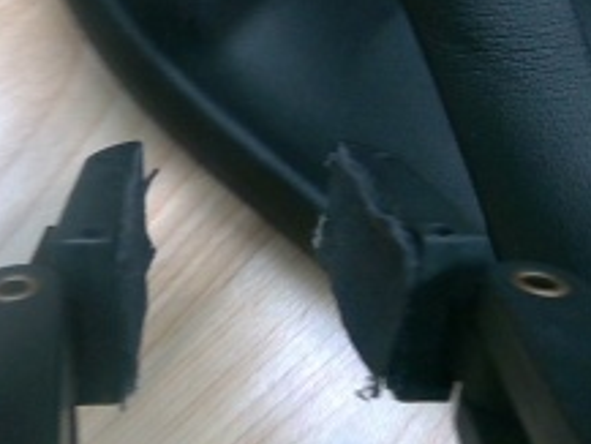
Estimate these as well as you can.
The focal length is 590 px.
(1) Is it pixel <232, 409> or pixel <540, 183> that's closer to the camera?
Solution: pixel <540, 183>
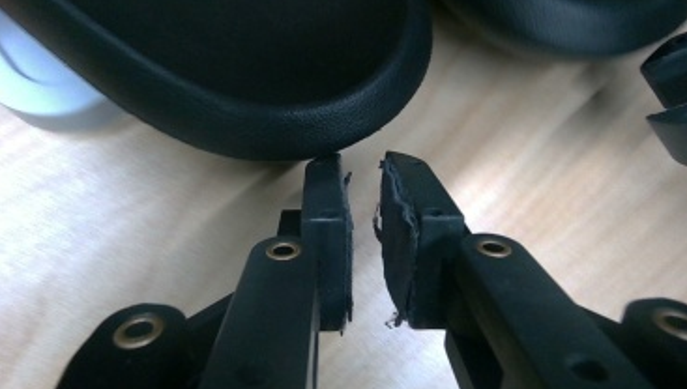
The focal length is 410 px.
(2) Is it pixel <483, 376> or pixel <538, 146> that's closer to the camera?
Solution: pixel <483, 376>
